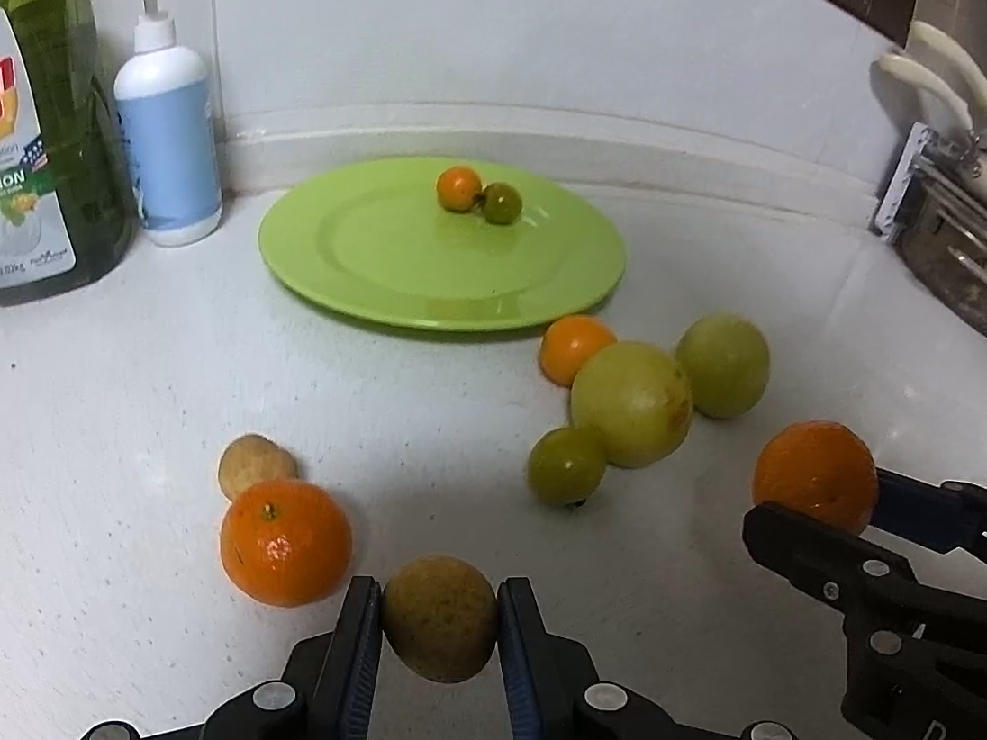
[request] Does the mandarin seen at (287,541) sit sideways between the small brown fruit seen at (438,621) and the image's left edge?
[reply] yes
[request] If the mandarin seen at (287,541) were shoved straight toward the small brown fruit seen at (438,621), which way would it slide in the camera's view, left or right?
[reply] right
